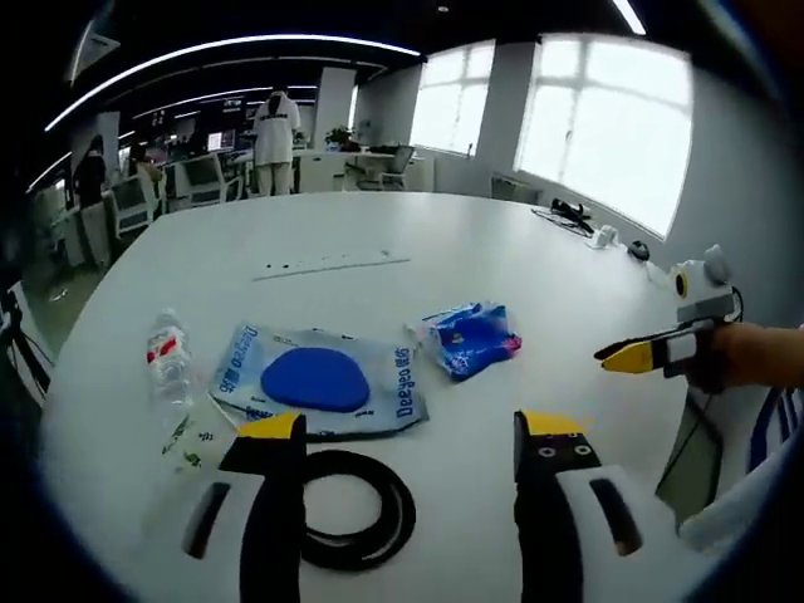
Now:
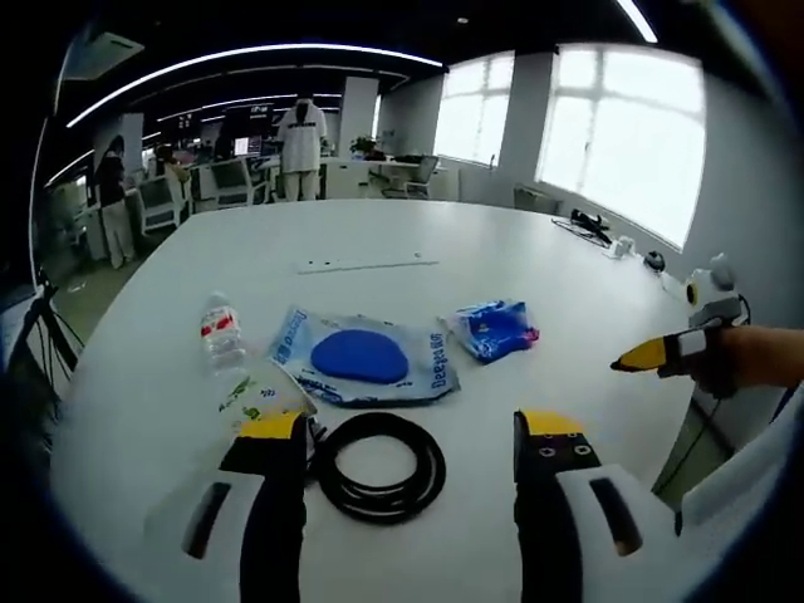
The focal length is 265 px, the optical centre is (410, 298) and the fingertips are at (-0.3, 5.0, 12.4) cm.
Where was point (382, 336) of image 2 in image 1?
[340, 353]
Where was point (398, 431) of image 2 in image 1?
[360, 469]
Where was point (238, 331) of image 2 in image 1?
[181, 356]
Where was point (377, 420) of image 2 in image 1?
[335, 457]
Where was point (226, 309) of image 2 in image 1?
[171, 331]
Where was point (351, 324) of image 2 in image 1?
[305, 341]
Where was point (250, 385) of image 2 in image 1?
[189, 425]
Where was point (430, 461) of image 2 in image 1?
[397, 502]
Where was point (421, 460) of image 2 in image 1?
[386, 502]
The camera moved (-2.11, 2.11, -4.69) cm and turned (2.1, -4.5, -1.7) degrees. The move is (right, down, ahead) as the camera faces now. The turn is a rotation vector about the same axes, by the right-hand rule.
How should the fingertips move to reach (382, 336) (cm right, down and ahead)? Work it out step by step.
In image 1: (340, 353)
Lens distortion: too large to triangulate
Depth by eye ≈ 32.6 cm
Right of the camera = (x - centre x) × depth / focal length = (382 - 410) × 32.6 / 265 = -3.4 cm
Down from the camera = (y - centre y) × depth / focal length = (336 - 298) × 32.6 / 265 = 4.7 cm
Offset = (right, down, depth) - fingertips = (-3.4, 4.7, 32.6) - (-0.3, 5.0, 12.4) = (-3.1, -0.3, 20.2) cm
Is that point where the fingertips would close? no
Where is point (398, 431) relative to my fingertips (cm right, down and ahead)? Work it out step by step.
In image 1: (360, 469)
Lens distortion: too large to triangulate
Depth by eye ≈ 22.4 cm
Right of the camera ≈ -1.0 cm
Down from the camera ≈ 12.4 cm
Offset = (right, down, depth) - fingertips = (-1.0, 12.4, 22.4) - (-0.3, 5.0, 12.4) = (-0.7, 7.4, 10.0) cm
Is that point where the fingertips would close? no
